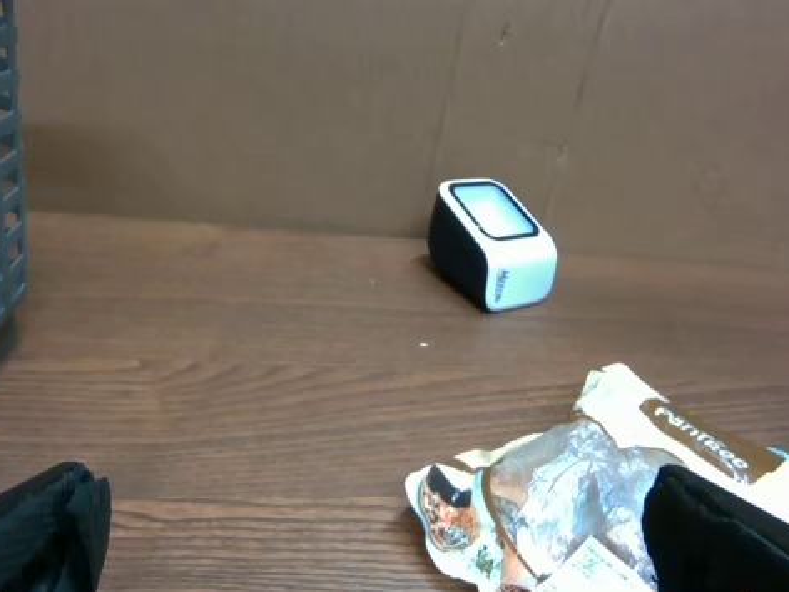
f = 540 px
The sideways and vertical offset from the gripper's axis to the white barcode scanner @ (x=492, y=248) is 4.8in to the right and 3.9in down.
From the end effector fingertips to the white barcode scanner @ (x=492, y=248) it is 16.7in.
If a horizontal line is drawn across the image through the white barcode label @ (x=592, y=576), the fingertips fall above it.
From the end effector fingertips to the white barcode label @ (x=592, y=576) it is 8.3in.
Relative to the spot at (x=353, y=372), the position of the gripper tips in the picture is lower.
